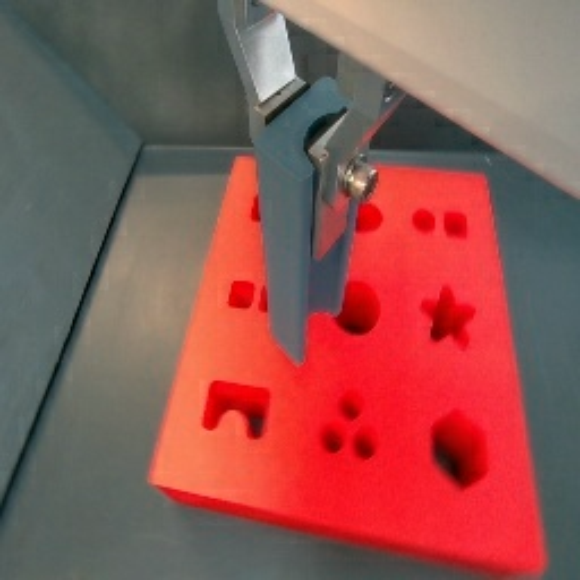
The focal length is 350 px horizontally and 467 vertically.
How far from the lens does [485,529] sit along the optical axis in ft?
0.640

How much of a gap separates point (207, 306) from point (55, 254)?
0.568 feet

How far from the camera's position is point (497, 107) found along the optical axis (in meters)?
0.063

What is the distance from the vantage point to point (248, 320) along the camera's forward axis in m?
0.263

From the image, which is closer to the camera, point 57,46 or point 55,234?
point 55,234

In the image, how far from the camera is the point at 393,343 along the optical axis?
0.246 metres

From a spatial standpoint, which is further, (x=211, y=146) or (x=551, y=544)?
(x=211, y=146)

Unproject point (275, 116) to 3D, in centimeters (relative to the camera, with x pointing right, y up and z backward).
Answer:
(-0.3, 4.7, -12.7)

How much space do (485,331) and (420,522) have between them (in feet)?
0.361

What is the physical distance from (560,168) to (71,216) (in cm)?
39.3

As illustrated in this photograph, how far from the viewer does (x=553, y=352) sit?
0.940 feet

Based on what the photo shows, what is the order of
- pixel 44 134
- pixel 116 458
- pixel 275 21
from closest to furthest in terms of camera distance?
pixel 275 21, pixel 116 458, pixel 44 134

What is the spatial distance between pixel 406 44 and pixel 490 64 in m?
0.016

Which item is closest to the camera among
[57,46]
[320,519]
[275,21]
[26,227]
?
[275,21]

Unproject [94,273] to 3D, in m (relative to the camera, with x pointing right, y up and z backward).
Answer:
(-0.191, 0.013, -0.354)

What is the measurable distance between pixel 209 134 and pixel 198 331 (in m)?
0.226

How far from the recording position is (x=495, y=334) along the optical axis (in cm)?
24.3

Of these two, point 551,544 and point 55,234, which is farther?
point 55,234

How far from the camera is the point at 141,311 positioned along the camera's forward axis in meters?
0.331

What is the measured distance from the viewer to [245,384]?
0.242 metres

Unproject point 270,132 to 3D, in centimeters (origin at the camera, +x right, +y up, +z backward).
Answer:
(-0.4, 4.1, -12.4)

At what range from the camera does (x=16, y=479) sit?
27.4 centimetres

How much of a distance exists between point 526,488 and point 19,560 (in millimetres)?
336
